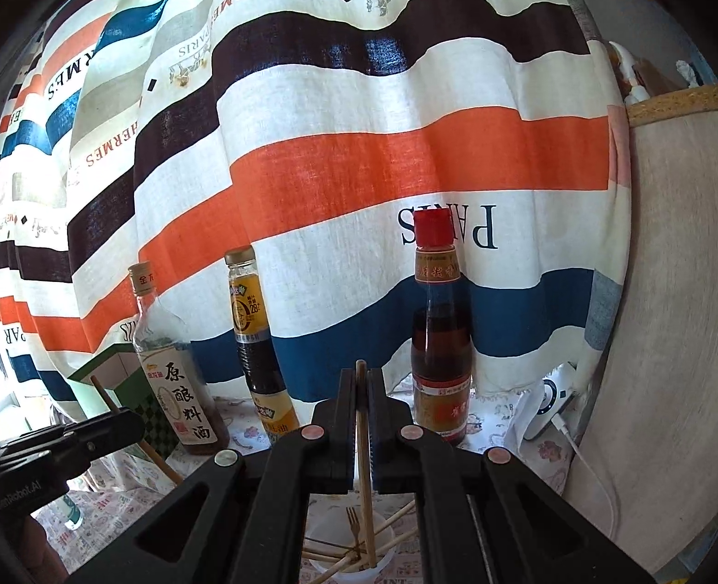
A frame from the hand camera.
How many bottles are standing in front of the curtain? Three bottles.
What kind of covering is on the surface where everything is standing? It is a light cloth with a small floral pattern.
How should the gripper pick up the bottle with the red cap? Grip it firmly around the body and keep it upright, since it looks like glass with liquid inside.
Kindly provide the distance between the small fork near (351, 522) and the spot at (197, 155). Approx. 43.1 centimeters.
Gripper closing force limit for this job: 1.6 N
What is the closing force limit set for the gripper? The gripper's closing force limit is 1.6 N.
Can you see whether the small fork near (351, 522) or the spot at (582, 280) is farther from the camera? The small fork near (351, 522).
